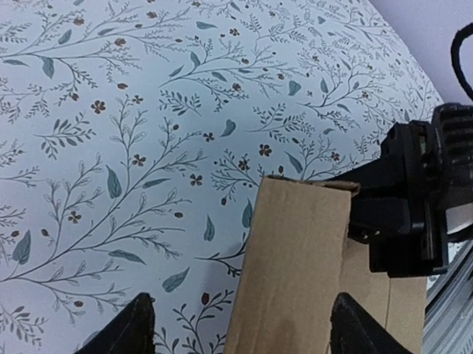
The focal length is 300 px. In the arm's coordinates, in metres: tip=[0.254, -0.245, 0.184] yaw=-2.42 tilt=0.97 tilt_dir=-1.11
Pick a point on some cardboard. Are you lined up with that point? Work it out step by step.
Cardboard: pixel (301, 261)
Where the gripper would land if lowered straight down: (170, 301)
Error right in the picture ≈ 0.039 m
Error up in the picture ≈ 0.023 m
Picture right, in the arm's axes = (cos(yaw), sin(yaw)) = (cos(-2.42), sin(-2.42)) = (-0.751, -0.661)
Picture up, in the arm's axes = (-sin(yaw), cos(yaw)) = (0.661, -0.751)
Move = error right · picture right + error up · picture up = 0.039 · (-0.751, -0.661) + 0.023 · (0.661, -0.751) = (-0.014, -0.043) m
New position = tip + move = (0.254, -0.245) + (-0.014, -0.043) = (0.240, -0.288) m
Distance to move = √((-0.014)² + (-0.043)²) = 0.045 m
Lined up (within 0.02 m)? 0.045 ≥ 0.02, so no
